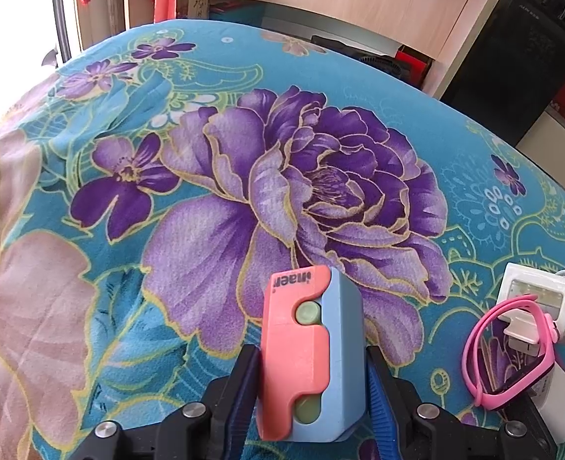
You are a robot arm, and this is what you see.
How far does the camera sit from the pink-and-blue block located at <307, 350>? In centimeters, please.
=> 10.0 cm.
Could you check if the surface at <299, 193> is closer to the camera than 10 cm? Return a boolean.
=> False
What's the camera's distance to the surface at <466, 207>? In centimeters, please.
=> 19.7 cm.
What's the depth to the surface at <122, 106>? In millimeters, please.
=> 199 mm.
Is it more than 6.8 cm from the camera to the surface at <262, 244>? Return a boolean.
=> True
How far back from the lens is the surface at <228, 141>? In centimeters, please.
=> 19.0 cm.
